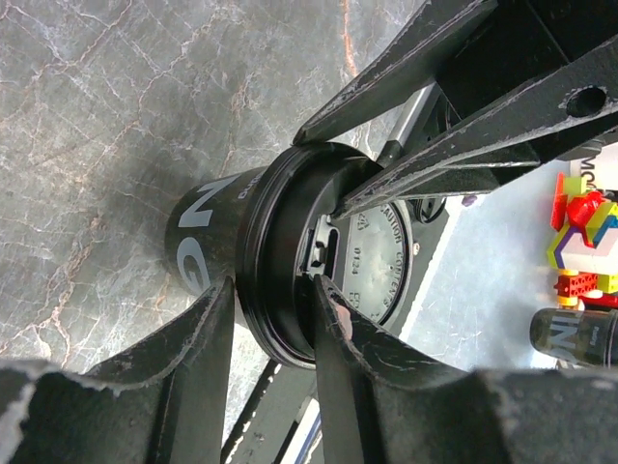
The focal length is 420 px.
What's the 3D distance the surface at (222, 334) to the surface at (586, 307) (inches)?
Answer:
Around 30.5 inches.
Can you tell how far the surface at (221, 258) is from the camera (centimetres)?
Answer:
Around 15.3 centimetres.
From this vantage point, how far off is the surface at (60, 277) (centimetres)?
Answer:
Around 17.7 centimetres.
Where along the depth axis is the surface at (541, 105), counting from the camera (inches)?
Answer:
Around 4.9 inches.
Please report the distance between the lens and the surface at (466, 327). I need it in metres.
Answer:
Around 0.473 metres.
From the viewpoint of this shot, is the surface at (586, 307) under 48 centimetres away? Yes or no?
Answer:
No.
